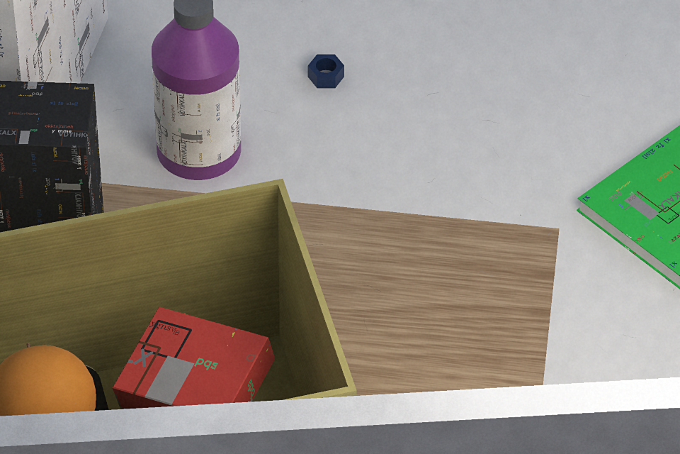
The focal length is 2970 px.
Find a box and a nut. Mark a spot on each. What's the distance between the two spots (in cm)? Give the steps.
Box: at (193, 364), depth ≈ 208.3 cm
Nut: at (326, 64), depth ≈ 242.9 cm
Offset across the image ≈ 24.6 cm
Depth offset = 242.9 - 208.3 = 34.6 cm
Straight-line distance = √(offset across the image² + depth offset²) = √(24.6² + 34.6²) = 42.5 cm
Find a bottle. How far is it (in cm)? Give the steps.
Location: (196, 93)
Opposite edges: (154, 91), (239, 88)
Span in pixels = √((239 - 154)² + (91 - 88)²) = 85 px
Physical span ≈ 6.6 cm
Distance = focal length × physical span / span in pixels = 2970 × 6.6 / 85 = 230.6 cm
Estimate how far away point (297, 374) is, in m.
2.189
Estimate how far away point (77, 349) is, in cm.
218.8
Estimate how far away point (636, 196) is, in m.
2.322
